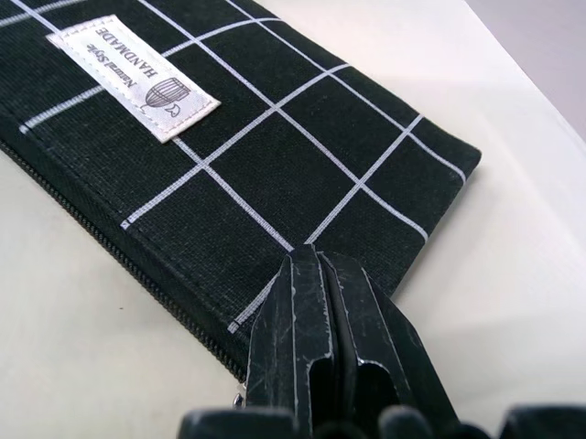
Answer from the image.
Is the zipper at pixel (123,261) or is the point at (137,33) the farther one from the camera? The point at (137,33).
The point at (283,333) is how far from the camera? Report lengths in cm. Approximately 6.2 centimeters.
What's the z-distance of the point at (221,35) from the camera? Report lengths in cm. Approximately 14.5 centimeters.
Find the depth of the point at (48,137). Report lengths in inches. Approximately 4.1 inches.
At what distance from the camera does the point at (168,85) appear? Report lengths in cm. Approximately 12.4 centimeters.
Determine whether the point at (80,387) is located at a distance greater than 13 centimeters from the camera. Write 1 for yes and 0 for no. 0
